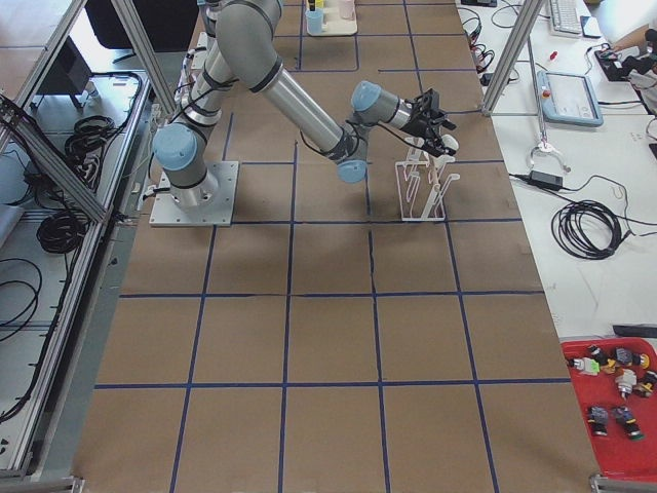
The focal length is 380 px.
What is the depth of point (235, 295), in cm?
106.3
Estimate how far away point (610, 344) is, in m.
1.035
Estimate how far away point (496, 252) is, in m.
1.121
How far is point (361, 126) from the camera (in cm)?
102.7
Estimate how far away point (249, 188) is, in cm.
125.2
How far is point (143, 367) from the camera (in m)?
0.970
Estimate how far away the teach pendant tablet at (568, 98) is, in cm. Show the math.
Edges: (540, 96), (597, 100)
Actual size ≈ 23.2 cm
Size in the image = √((597 − 540)² + (100 − 96)²) = 57 px
Distance from the camera = focal length × actual size / size in the image = 380 × 23.2 / 57 = 154.7 cm
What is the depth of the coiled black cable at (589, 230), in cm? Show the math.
Edges: (552, 230), (626, 230)
Actual size ≈ 22.6 cm
Size in the image = 626 − 552 = 74 px
Distance from the camera = focal length × actual size / size in the image = 380 × 22.6 / 74 = 116.1 cm
